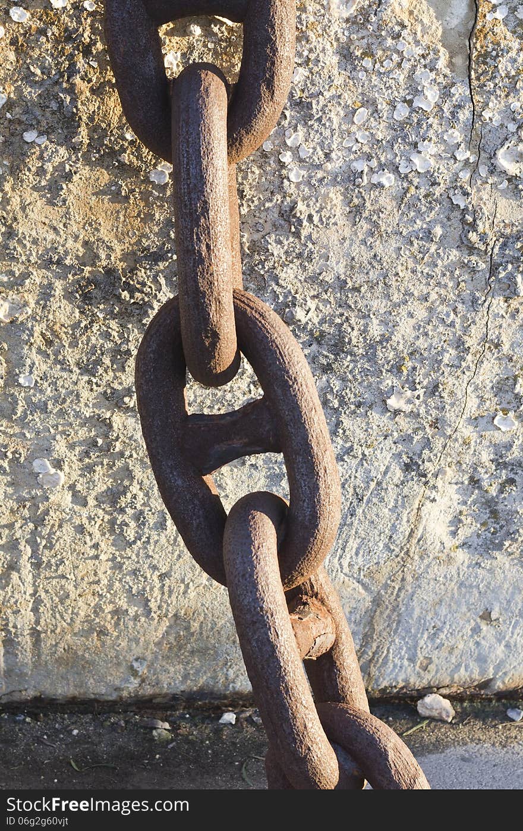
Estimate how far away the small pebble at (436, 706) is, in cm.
145.8
